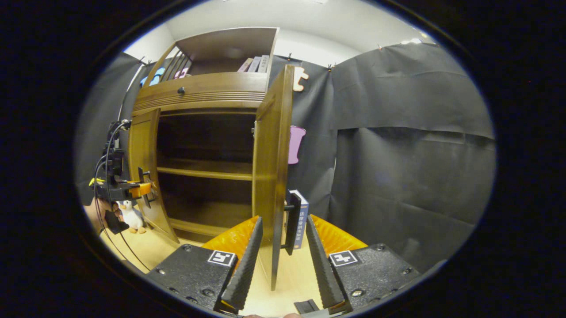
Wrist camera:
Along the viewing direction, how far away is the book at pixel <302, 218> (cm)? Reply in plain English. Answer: Relative to the camera, the book at pixel <302, 218> sits at a depth of 50.9 centimeters.
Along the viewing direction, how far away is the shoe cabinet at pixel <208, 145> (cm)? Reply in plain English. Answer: Relative to the camera, the shoe cabinet at pixel <208, 145> sits at a depth of 66.4 centimeters.
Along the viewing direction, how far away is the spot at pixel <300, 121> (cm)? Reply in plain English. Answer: Relative to the camera, the spot at pixel <300, 121> sits at a depth of 107.6 centimeters.
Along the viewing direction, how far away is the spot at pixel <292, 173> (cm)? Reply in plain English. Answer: Relative to the camera, the spot at pixel <292, 173> sits at a depth of 115.3 centimeters.
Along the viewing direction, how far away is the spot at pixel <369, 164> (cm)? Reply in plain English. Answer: Relative to the camera, the spot at pixel <369, 164> sits at a depth of 73.1 centimeters.
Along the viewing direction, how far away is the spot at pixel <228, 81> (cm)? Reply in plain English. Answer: Relative to the camera, the spot at pixel <228, 81> sits at a depth of 35.8 centimeters.
